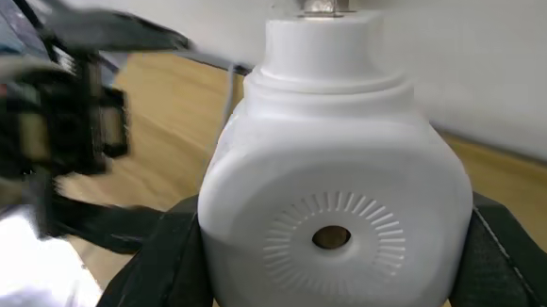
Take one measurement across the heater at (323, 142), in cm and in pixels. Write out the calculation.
Physical span ≈ 5.3 cm
Edge pixels: (235, 109), (472, 198)
Span in pixels = √((472 - 235)² + (198 - 109)²) = 253 px
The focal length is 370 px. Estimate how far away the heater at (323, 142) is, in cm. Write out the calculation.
Depth = focal length × physical span / span in pixels = 370 × 5.3 / 253 = 7.8 cm
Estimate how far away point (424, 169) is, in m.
0.069
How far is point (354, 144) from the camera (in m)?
0.066
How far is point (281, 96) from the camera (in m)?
0.070
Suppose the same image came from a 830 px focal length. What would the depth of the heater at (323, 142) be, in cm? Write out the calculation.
Depth = focal length × physical span / span in pixels = 830 × 5.3 / 253 = 17.4 cm
